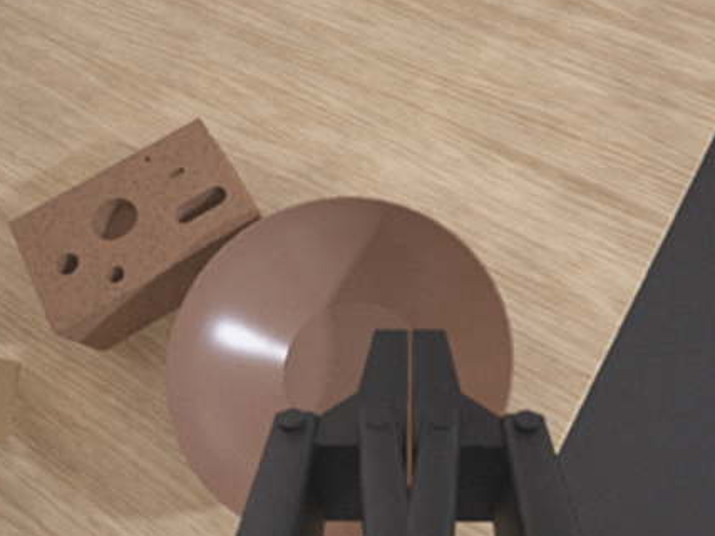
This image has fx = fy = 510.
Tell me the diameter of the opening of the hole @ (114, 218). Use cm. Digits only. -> 3.0
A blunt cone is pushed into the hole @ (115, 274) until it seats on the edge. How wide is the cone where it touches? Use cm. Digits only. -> 1.1
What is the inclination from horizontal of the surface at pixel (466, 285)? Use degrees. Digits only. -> 52
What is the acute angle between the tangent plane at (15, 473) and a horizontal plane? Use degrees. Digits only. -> 0
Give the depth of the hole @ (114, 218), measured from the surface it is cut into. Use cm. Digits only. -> 1.3
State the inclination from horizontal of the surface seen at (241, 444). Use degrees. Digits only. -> 47
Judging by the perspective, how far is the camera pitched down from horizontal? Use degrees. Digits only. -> 66
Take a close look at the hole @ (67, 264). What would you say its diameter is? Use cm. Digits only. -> 1.5
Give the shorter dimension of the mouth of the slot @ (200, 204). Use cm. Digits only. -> 1.4
